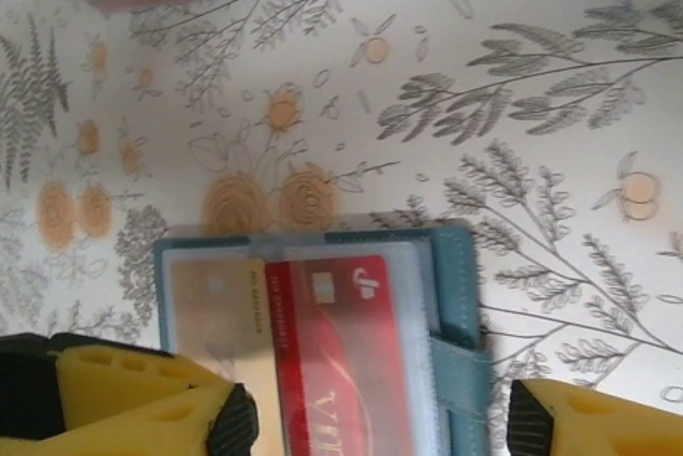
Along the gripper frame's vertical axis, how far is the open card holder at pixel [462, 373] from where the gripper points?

down by 2.2 inches

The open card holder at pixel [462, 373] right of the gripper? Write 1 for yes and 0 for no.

1

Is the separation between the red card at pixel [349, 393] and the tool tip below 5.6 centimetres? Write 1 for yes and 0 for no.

0

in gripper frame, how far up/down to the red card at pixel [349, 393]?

down by 3.1 inches

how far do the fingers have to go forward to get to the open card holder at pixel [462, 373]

about 2.7 inches

